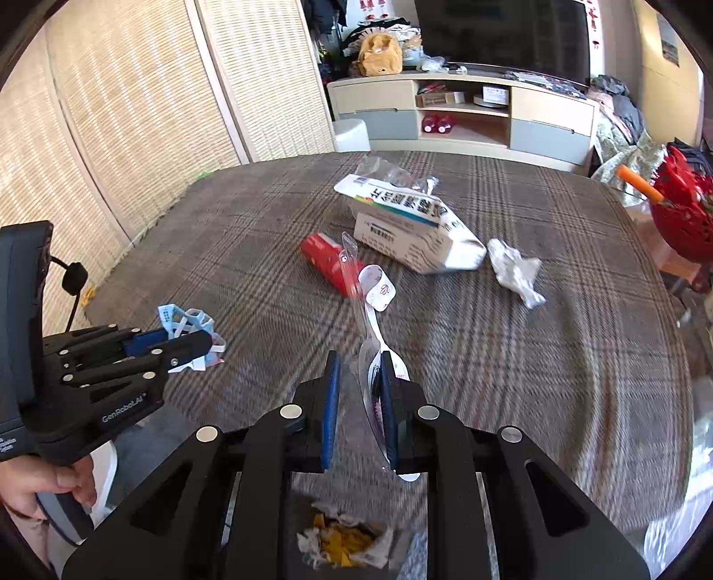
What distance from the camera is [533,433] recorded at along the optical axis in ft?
0.48

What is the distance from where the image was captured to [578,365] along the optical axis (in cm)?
16.5

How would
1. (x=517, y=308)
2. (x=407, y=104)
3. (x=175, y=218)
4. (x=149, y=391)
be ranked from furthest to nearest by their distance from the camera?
(x=407, y=104) → (x=175, y=218) → (x=517, y=308) → (x=149, y=391)

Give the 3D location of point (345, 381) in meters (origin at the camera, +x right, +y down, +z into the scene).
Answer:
(-0.008, 0.068, 0.206)

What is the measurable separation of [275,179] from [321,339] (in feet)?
1.30

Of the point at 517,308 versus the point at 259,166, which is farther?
the point at 259,166

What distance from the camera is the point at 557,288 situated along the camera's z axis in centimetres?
21.8

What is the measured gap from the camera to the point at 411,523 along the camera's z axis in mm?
128

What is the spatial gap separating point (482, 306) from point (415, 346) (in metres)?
0.07

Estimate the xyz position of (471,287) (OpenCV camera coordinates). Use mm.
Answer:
(109, -5, 241)

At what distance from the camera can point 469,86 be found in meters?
1.11

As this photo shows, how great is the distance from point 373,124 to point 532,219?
138.1 centimetres

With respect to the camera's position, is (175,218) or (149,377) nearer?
(149,377)

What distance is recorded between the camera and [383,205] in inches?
10.22

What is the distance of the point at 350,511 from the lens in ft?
0.46

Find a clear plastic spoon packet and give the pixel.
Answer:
[374,321]

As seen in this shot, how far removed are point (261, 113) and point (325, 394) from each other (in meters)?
0.95

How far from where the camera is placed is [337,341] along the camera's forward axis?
232 mm
